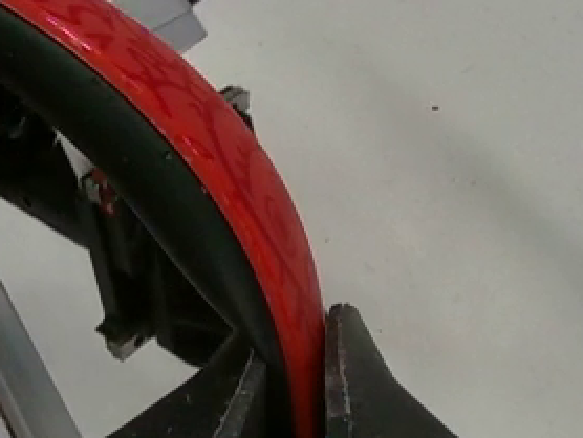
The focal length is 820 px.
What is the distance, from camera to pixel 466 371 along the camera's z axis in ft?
1.482

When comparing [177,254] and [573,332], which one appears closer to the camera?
[177,254]

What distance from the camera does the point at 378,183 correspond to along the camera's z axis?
21.04 inches

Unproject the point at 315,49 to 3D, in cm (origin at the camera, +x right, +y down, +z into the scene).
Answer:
(1.9, -12.6, 61.2)

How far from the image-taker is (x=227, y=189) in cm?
10.9

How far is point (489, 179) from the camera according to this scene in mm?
504

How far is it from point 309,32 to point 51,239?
0.815ft

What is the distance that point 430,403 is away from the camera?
452 millimetres

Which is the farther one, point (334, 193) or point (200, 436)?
point (334, 193)

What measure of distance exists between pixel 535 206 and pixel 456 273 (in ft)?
0.205

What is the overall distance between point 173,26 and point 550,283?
0.278m

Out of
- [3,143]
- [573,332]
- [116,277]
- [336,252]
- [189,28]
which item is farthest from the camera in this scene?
[336,252]

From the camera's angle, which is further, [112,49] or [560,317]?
[560,317]

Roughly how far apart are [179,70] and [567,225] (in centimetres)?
39.6

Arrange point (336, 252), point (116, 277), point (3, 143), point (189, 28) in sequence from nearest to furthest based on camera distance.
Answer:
point (189, 28) → point (116, 277) → point (3, 143) → point (336, 252)

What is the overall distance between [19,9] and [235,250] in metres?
0.042

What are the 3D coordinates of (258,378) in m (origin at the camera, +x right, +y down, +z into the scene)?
(-0.004, 0.021, 0.107)

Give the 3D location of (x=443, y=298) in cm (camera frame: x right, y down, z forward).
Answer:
(9.0, 4.7, 47.8)

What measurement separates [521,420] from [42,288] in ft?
1.163

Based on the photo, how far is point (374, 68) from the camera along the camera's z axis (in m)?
0.581

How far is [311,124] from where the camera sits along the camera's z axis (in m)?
0.579

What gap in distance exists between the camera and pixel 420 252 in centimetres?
49.8

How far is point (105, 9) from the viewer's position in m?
0.116
